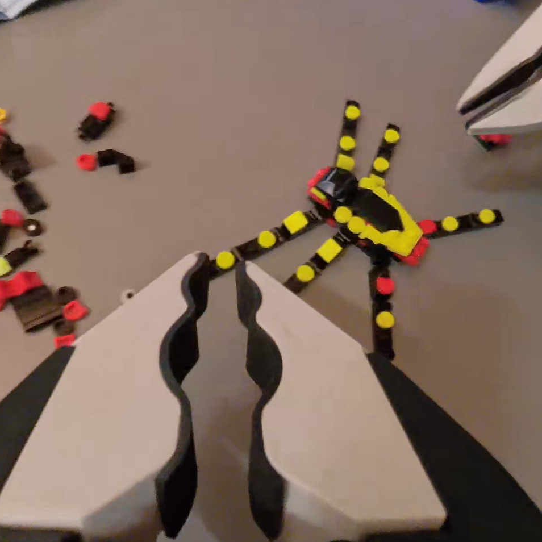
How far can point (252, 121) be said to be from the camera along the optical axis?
26.5 cm

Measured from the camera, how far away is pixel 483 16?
14.76 inches

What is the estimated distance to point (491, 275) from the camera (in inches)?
10.30

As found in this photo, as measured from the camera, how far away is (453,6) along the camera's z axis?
14.58 inches

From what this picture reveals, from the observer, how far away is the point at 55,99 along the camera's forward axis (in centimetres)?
23.4

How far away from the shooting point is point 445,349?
23.1cm

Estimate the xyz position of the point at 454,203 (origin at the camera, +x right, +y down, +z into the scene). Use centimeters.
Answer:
(10.4, -3.6, 27.9)

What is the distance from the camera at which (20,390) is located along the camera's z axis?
79mm

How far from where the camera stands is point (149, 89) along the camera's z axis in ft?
0.83

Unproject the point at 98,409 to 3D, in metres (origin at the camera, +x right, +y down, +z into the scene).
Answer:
(-0.031, 0.025, 0.077)

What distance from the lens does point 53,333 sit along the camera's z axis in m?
0.18

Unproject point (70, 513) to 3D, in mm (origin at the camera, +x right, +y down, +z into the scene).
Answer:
(-28, 34, 59)
